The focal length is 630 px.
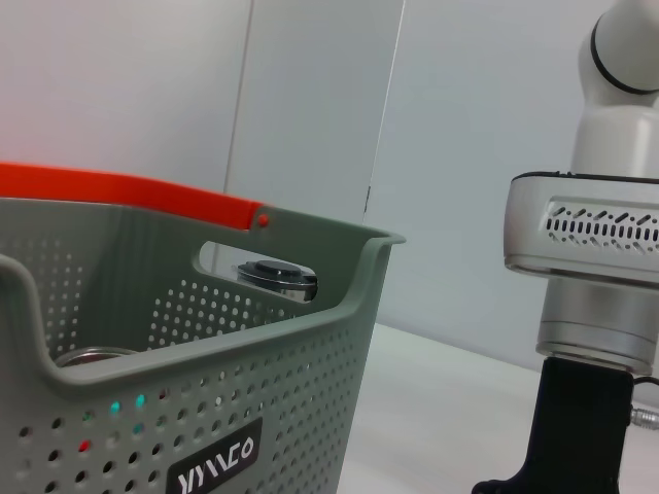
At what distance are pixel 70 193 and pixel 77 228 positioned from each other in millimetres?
27

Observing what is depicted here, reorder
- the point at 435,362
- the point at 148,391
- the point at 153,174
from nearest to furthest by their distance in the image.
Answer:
1. the point at 148,391
2. the point at 153,174
3. the point at 435,362

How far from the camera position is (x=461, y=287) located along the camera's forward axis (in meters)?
0.931

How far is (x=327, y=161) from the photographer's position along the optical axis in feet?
2.836

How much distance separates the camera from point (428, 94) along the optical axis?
951 mm

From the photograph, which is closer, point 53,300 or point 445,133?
point 53,300

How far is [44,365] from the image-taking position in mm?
170

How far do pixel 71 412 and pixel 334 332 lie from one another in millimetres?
160

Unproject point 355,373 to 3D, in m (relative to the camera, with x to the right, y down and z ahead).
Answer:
(0.019, 0.073, 0.372)

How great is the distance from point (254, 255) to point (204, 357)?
0.524 meters

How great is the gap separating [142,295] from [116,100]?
16.1cm

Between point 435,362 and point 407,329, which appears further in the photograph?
point 407,329

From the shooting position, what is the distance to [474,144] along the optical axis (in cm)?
91.8

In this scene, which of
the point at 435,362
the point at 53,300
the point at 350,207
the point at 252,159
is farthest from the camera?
the point at 350,207

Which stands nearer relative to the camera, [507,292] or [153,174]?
[153,174]

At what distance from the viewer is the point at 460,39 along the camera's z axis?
92.4 cm

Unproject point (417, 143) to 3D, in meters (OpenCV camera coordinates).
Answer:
(0.144, -0.165, 0.961)

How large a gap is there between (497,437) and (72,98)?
484 millimetres

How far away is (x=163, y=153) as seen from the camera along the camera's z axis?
574 mm

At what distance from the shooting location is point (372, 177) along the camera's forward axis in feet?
3.279

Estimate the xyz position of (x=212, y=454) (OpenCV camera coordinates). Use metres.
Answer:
(-0.044, 0.080, 0.249)

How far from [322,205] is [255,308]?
1.403 feet

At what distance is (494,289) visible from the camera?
0.906m
